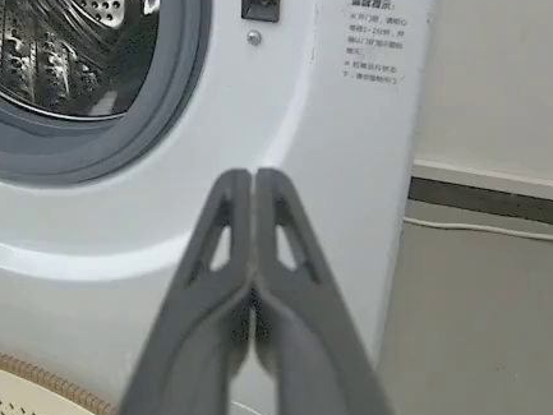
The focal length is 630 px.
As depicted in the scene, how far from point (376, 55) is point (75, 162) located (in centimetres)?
24.5

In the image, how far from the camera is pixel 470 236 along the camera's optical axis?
0.954 m

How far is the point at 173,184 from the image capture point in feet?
1.466

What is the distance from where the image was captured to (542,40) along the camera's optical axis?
0.820 meters

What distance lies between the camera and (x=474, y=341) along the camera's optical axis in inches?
31.32

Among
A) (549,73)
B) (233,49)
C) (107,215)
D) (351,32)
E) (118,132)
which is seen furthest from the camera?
(549,73)

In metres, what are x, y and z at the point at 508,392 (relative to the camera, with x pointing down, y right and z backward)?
(0.207, 0.260, -0.737)

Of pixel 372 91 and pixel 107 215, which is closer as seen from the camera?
pixel 372 91

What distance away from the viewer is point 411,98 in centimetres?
34.2

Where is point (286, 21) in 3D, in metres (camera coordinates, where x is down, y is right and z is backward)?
(-0.108, 0.006, -0.353)

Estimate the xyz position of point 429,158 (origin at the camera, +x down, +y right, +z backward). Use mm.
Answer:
(-75, 232, -964)

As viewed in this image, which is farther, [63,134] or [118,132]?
[63,134]

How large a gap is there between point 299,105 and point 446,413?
483 mm

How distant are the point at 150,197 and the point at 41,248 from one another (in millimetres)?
128

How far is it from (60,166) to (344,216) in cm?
22.2

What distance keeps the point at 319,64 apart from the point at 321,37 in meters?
0.016

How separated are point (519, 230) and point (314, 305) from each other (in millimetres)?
944

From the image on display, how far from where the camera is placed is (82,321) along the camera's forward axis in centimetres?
53.3

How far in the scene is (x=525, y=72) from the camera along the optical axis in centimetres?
85.1

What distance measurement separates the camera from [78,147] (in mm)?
455

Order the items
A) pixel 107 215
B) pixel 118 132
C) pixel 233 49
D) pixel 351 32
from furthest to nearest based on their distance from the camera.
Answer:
pixel 107 215
pixel 118 132
pixel 233 49
pixel 351 32

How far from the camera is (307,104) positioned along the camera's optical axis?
0.358 metres

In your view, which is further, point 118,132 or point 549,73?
point 549,73
